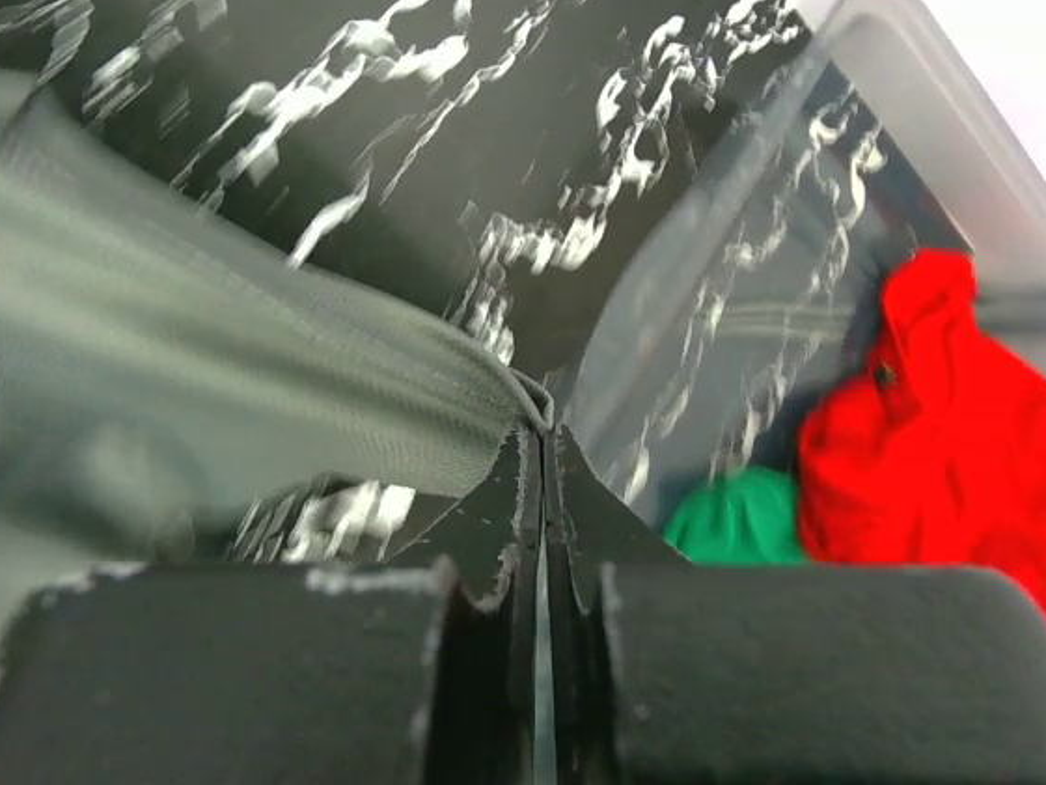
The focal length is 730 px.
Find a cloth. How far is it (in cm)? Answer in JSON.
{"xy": [739, 523], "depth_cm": 37.8}
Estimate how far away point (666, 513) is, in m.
0.39
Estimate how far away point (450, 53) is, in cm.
33.2
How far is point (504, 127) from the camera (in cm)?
34.5
